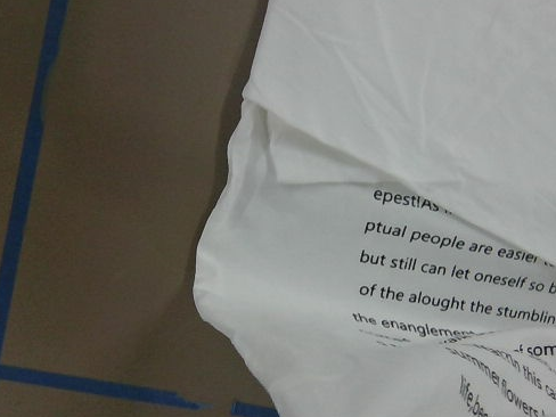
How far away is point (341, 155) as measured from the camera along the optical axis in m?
0.341

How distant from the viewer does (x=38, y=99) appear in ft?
1.055

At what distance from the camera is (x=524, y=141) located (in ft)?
1.177

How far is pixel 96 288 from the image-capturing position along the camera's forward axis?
34.1 centimetres

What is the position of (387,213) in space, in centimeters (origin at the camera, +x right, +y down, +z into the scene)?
(7.3, 0.3, 34.9)

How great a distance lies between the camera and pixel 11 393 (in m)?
0.342

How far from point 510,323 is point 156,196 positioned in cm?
25.7

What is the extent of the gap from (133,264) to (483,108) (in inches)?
9.91

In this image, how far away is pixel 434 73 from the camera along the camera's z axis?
1.130ft

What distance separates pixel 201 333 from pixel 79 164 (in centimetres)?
13.4

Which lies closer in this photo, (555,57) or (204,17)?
(204,17)

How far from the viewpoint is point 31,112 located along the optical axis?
0.322 meters

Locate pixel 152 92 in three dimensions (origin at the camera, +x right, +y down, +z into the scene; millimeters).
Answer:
(-78, -72, 331)

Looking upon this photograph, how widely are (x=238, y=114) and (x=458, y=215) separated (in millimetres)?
161

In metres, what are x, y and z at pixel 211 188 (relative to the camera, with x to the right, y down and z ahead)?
(-0.043, -0.013, 0.342)

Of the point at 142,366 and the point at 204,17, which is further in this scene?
the point at 142,366

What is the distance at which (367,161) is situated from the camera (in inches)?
13.49

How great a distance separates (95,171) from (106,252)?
2.03 inches

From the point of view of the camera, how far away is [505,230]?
36.1cm

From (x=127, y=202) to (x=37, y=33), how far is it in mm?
112
